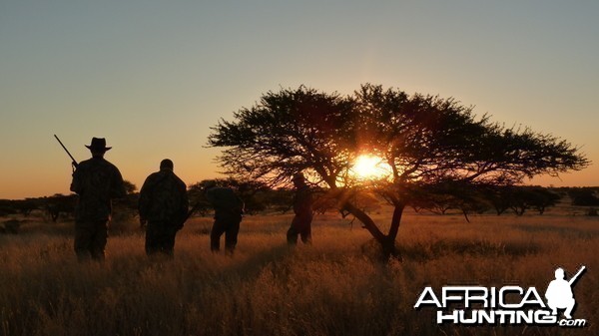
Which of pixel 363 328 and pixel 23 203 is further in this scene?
pixel 23 203

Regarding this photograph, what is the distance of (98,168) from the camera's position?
8.59 meters

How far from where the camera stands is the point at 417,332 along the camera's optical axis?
438 cm

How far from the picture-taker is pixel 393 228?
37.6 feet

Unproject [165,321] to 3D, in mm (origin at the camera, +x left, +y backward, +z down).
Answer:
(1304, -4660, 1493)

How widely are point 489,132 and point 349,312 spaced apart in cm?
807

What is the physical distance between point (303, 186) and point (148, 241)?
396 cm

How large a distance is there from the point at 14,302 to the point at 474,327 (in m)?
4.93

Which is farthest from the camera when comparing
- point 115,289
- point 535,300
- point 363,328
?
point 115,289

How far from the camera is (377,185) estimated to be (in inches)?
426

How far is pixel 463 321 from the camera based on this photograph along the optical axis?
444 centimetres

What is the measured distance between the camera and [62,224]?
26.4 m

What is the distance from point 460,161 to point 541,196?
41923 mm

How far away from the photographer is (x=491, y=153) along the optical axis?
10.9 meters

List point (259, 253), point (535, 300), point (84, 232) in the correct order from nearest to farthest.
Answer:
point (535, 300) → point (84, 232) → point (259, 253)

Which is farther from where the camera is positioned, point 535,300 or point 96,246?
point 96,246

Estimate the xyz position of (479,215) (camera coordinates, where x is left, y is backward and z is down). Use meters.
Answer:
(-17.16, -45.69, 4.56)

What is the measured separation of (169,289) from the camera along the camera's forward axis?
5.73 metres

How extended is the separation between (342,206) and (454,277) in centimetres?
505

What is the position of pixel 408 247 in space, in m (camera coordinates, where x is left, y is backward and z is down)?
(-2.80, -12.30, 2.05)

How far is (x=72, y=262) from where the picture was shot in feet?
26.1

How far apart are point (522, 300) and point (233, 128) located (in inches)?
302

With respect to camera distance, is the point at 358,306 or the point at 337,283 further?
the point at 337,283
